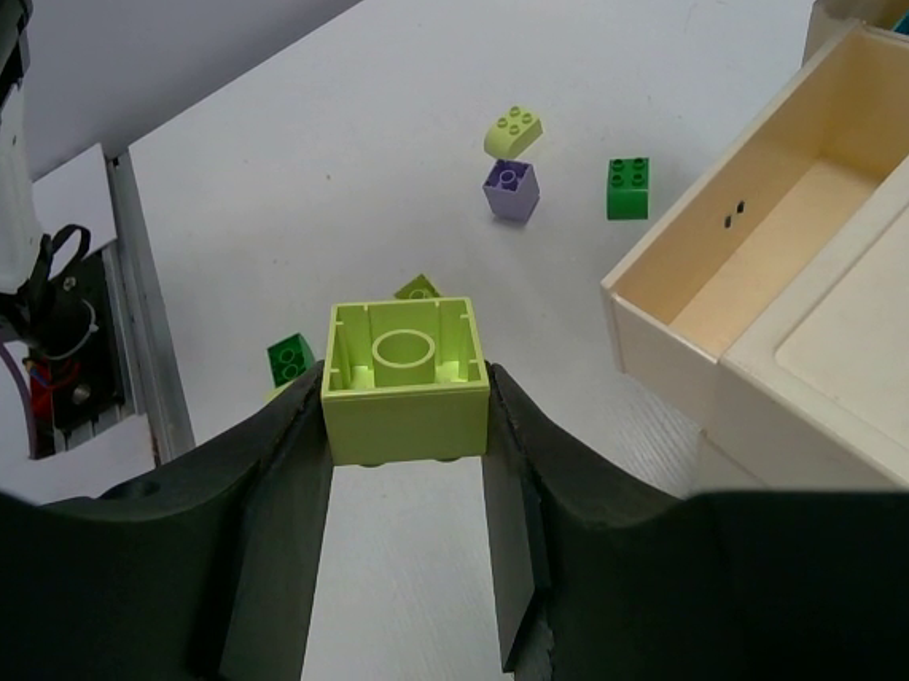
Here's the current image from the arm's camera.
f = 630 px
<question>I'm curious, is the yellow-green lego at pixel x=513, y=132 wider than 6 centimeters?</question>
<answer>Nope.</answer>
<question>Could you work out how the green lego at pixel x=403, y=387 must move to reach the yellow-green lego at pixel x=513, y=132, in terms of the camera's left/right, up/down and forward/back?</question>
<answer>Right: 7.4 centimeters; up: 17.4 centimeters; forward: 44.1 centimeters.</answer>
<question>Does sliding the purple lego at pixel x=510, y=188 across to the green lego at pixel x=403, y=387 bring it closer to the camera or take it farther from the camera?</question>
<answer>Closer.</answer>
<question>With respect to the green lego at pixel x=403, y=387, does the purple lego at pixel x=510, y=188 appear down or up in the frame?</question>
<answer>Up.</answer>
